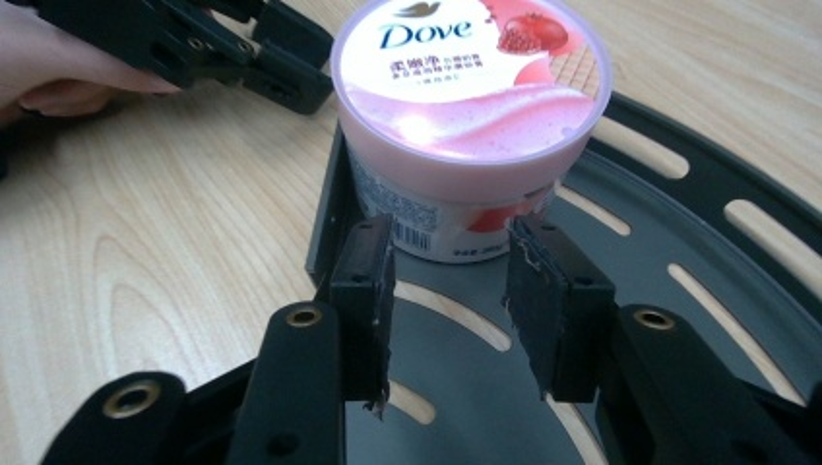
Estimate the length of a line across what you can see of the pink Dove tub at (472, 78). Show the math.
Physical span ≈ 7.9 cm
Edge pixels: (344, 131), (590, 131)
Apparent span = 590 - 344 = 246 px
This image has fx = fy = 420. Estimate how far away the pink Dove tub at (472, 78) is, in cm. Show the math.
Distance = focal length × physical span / apparent span = 420 × 7.9 / 246 = 13.5 cm
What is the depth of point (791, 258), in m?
0.178
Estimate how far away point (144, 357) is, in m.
0.166
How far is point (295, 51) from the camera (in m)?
0.227
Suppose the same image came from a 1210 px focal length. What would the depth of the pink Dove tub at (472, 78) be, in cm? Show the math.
Distance = focal length × physical span / apparent span = 1210 × 7.9 / 246 = 38.9 cm
